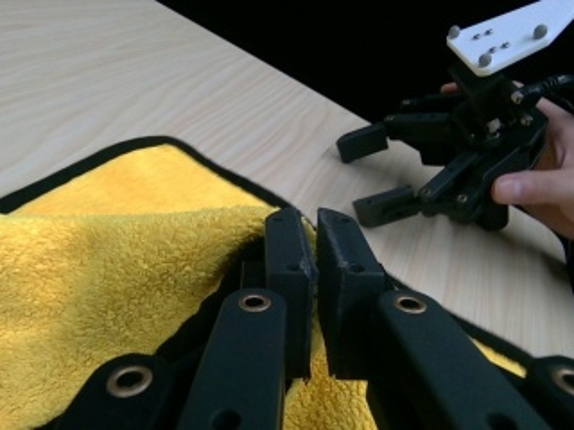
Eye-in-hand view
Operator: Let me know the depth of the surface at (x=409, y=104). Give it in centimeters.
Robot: approximately 32.0 cm
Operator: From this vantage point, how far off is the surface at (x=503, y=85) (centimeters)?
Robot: approximately 23.8 cm
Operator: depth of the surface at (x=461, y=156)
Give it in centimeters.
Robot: approximately 26.2 cm
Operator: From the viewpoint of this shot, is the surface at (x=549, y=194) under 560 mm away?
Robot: yes
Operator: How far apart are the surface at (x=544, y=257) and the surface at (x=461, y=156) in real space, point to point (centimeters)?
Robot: approximately 15.3 cm
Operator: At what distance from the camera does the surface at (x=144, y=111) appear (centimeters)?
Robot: approximately 28.4 cm
